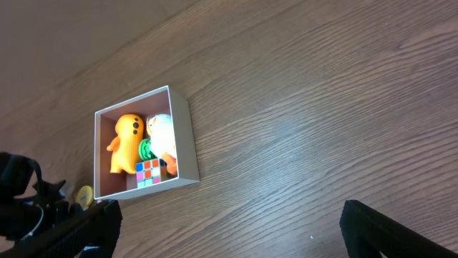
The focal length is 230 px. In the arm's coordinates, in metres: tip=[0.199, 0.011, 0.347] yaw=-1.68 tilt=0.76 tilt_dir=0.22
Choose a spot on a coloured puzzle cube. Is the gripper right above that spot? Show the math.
Coloured puzzle cube: pixel (152, 168)
Spot straight below the gripper: (285, 199)
Offset right in the image ≈ -0.257 m
Offset up in the image ≈ 0.057 m
Image right, in the arm's axes = (cos(yaw), sin(yaw)) = (cos(-1.68), sin(-1.68)) = (-0.109, -0.994)
Image up, in the arm's axes = (-sin(yaw), cos(yaw)) = (0.994, -0.109)
Move = offset right × image right + offset up × image up = -0.257 × (-0.109, -0.994) + 0.057 × (0.994, -0.109) = (0.085, 0.249) m
New position = tip + move = (0.199, 0.011) + (0.085, 0.249) = (0.284, 0.260) m
Length of the move = √(0.085² + 0.249²) = 0.263 m
Lined up (within 0.02 m)? 0.263 ≥ 0.02, so no
